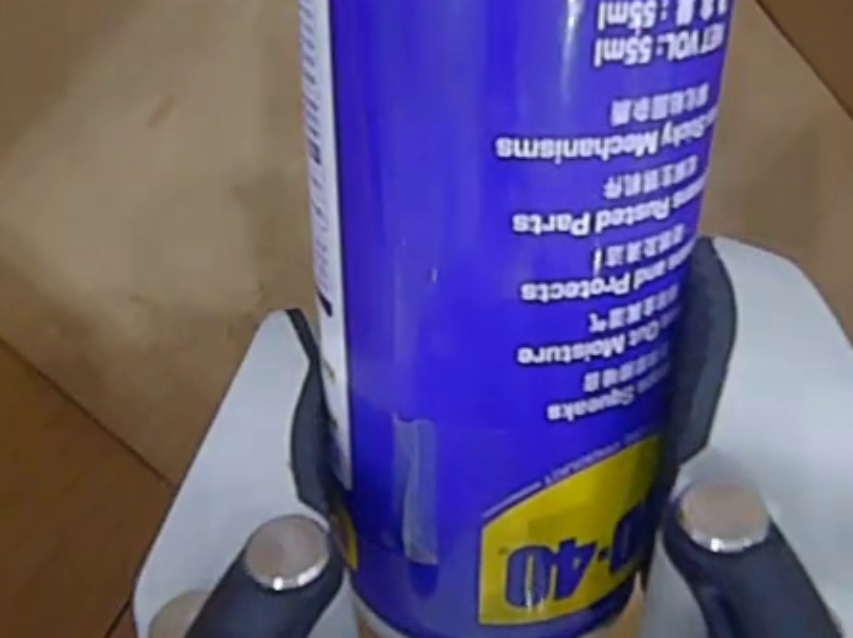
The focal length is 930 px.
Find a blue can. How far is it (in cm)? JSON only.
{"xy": [511, 21], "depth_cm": 7.6}
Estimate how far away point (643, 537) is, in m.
0.111
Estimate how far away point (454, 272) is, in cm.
8.7
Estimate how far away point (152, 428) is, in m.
0.263
